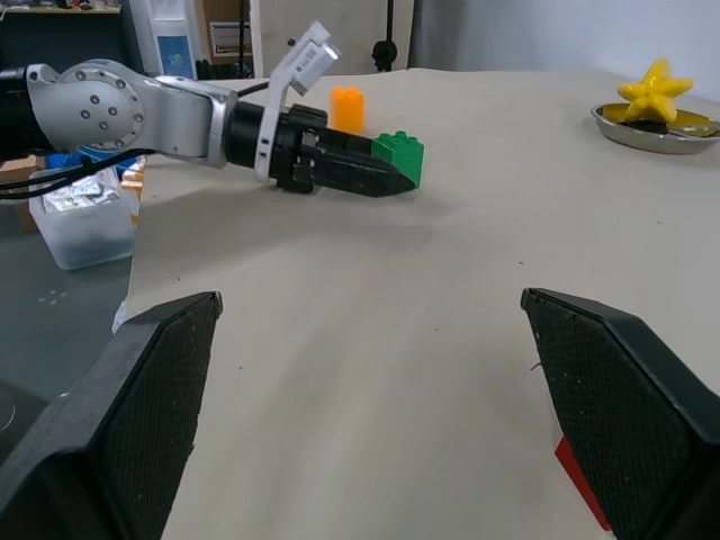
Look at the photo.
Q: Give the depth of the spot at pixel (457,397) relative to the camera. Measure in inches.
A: That's 8.1 in.
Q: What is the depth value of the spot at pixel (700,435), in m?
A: It's 0.056 m away.
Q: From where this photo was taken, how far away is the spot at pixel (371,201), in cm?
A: Maybe 37.0 cm.
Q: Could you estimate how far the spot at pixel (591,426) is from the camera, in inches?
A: 3.0 in or so.
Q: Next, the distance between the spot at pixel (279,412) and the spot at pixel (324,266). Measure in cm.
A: ~11.5 cm
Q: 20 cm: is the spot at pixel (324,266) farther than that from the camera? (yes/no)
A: Yes
